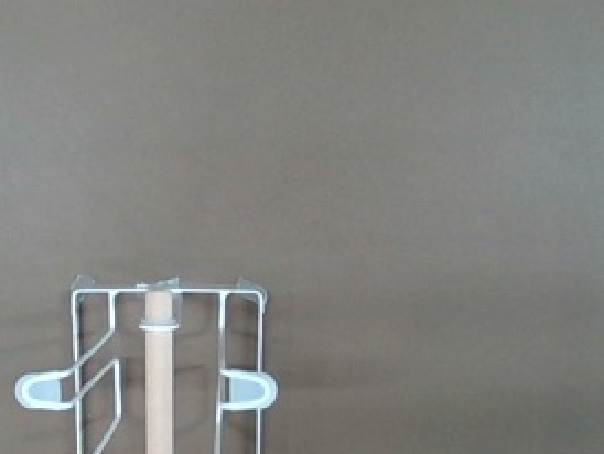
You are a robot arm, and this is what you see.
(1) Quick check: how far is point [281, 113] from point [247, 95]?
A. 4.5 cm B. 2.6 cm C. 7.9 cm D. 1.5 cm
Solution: B. 2.6 cm
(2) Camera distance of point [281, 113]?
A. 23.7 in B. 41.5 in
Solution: A. 23.7 in
